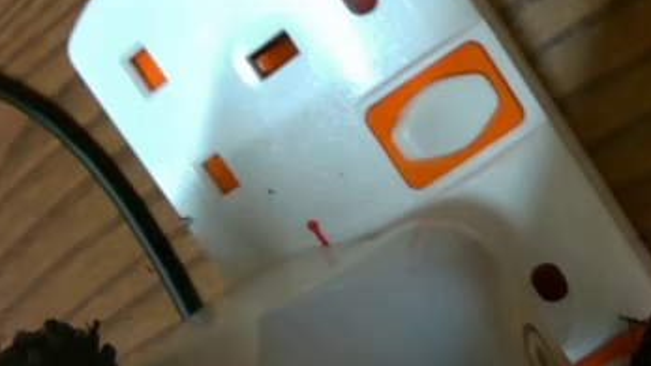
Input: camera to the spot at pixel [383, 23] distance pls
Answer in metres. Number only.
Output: 0.091
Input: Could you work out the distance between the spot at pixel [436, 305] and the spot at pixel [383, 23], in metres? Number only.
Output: 0.043
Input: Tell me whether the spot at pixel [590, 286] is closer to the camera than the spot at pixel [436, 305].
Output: No.
